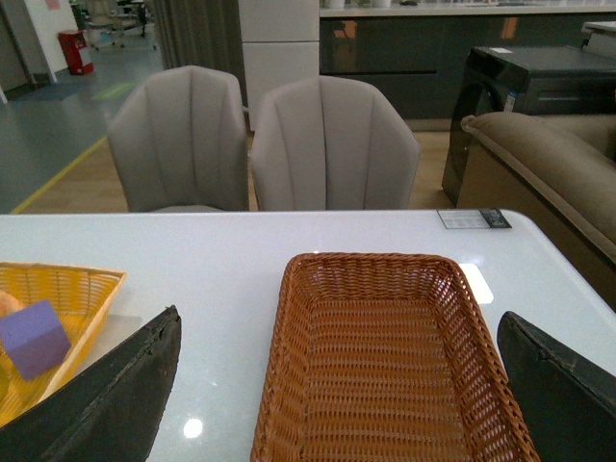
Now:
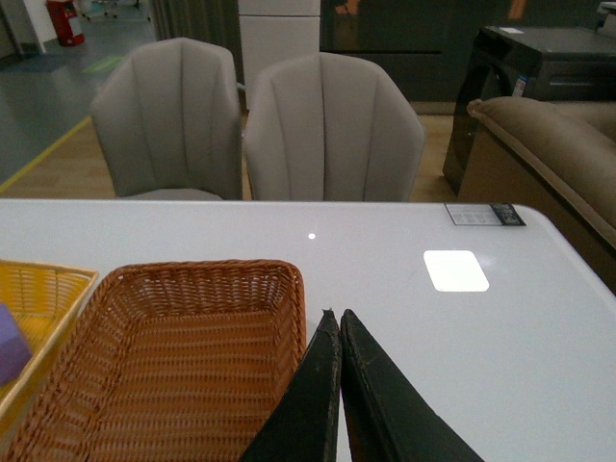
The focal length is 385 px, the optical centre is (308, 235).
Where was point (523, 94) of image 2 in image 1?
[513, 109]
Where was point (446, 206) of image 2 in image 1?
[438, 212]
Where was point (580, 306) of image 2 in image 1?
[562, 298]
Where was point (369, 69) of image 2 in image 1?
[365, 90]
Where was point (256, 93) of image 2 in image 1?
[261, 115]
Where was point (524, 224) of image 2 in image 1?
[510, 227]
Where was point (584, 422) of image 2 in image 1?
hidden
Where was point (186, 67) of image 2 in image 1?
[195, 92]
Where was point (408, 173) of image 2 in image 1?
[404, 185]
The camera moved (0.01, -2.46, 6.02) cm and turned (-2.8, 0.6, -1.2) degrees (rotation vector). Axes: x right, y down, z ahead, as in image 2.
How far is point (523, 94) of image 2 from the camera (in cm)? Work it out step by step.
In image 1: (513, 109)
Lens distortion: small
With the camera's turn undone = (513, 109) rotated by (2.8, -0.6, 1.2) degrees = (514, 93)
Disparity in x = 514 - 523 = -9 px, too small to triangulate
Depth by eye ≈ 149.3 cm
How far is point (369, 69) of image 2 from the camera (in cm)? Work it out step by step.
In image 1: (365, 90)
Lens distortion: small
With the camera's turn undone = (365, 90) rotated by (2.8, -0.6, 1.2) degrees = (365, 70)
Disparity in x = 365 - 369 = -4 px, too small to triangulate
Depth by eye ≈ 93.5 cm
